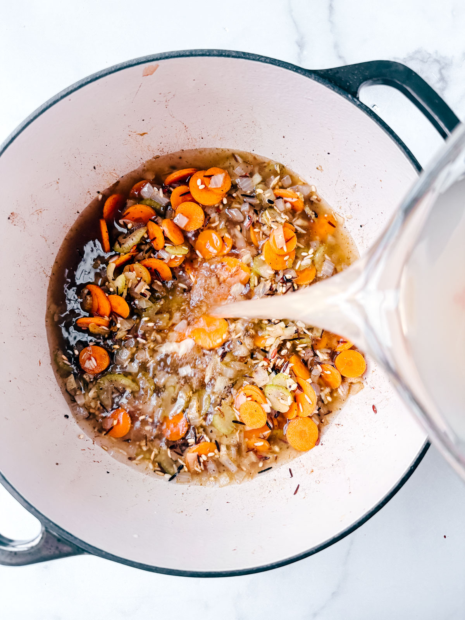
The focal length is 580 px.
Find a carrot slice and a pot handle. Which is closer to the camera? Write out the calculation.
Carrot slice: at (209, 331), depth: about 36.6 cm
Pot handle: at (399, 82), depth: about 29.0 cm
Depths: 29.0 < 36.6
Closer to the camera: pot handle
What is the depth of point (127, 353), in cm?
36.0
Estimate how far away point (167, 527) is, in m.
0.348
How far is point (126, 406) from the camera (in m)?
0.363
